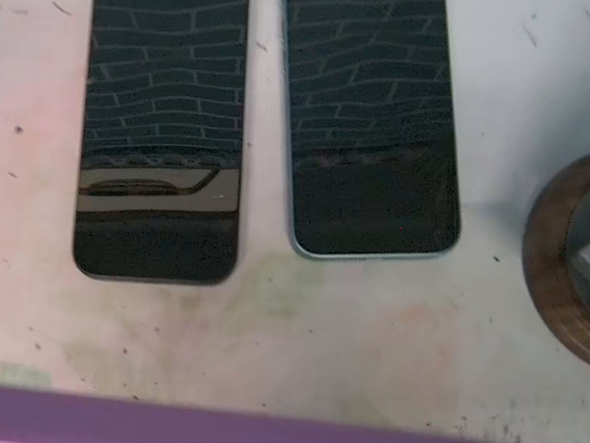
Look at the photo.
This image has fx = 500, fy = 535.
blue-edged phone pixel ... (370, 92)
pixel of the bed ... bed not found
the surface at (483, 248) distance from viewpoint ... 243 mm
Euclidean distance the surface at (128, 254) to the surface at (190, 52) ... 91 mm
